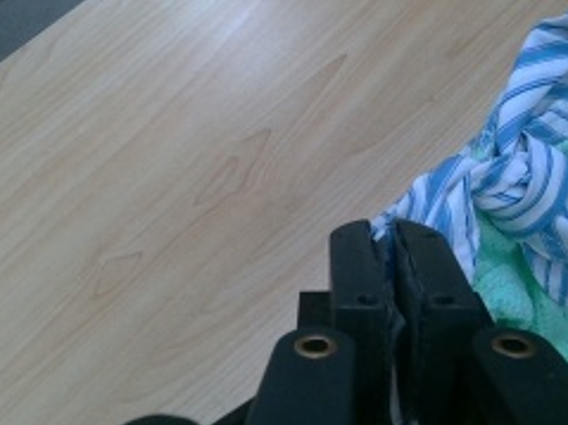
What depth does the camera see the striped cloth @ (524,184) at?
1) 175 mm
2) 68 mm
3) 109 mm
3
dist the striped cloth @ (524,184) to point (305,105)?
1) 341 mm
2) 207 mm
2
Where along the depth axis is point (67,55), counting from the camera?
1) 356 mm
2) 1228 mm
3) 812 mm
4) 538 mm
1
